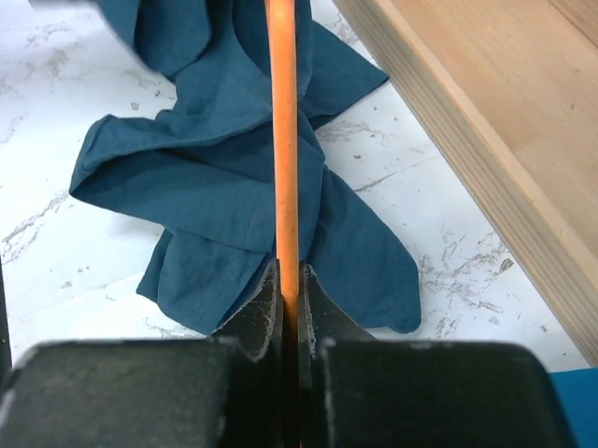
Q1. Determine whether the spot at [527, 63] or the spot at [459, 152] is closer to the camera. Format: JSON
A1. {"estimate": "spot at [459, 152]"}

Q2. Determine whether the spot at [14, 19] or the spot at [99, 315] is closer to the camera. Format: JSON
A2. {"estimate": "spot at [99, 315]"}

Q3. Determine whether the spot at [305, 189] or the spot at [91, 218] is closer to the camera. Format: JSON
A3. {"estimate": "spot at [305, 189]"}

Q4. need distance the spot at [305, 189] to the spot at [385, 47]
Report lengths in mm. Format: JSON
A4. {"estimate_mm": 190}

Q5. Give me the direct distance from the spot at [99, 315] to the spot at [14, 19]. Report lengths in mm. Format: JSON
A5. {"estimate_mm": 364}

